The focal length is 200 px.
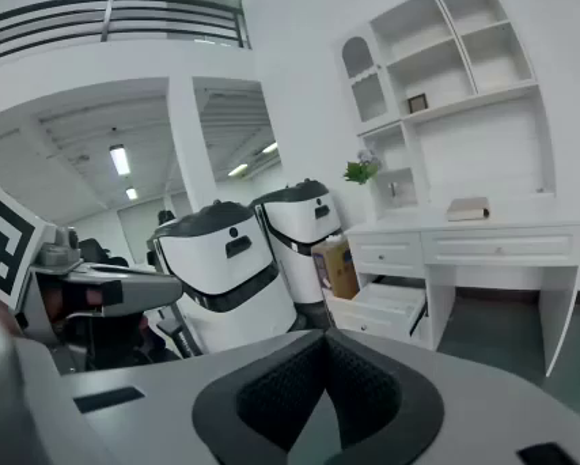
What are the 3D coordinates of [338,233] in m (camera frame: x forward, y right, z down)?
(1.571, 0.378, 0.006)

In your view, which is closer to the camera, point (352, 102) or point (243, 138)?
point (352, 102)

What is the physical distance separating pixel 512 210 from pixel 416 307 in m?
0.579

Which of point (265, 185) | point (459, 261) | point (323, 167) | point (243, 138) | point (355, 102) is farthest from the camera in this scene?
point (265, 185)

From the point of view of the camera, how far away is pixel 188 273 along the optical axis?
954 mm

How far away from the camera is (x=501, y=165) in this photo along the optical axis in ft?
2.376

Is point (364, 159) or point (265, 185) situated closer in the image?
point (364, 159)

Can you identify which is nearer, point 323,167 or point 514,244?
point 514,244

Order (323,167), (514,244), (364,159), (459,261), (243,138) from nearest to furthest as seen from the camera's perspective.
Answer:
(514,244)
(459,261)
(364,159)
(323,167)
(243,138)

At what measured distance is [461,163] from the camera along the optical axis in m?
0.903

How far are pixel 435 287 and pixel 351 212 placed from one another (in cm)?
93.5

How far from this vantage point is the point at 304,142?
1.762 metres

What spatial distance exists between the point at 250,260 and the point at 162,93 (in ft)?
6.086

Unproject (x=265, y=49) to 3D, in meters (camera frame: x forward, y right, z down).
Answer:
(1.756, -0.341, -1.887)

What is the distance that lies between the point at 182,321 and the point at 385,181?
1426 millimetres

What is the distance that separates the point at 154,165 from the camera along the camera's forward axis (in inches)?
138.52

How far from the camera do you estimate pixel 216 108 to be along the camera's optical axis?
97.81 inches

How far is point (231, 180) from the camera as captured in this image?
17.599 feet

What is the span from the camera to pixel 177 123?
5.097 ft

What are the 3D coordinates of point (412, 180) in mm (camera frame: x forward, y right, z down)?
(1007, 681, -301)

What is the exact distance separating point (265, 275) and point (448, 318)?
3.924ft

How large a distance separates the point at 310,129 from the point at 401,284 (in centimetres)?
143.0

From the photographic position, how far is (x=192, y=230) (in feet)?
3.098
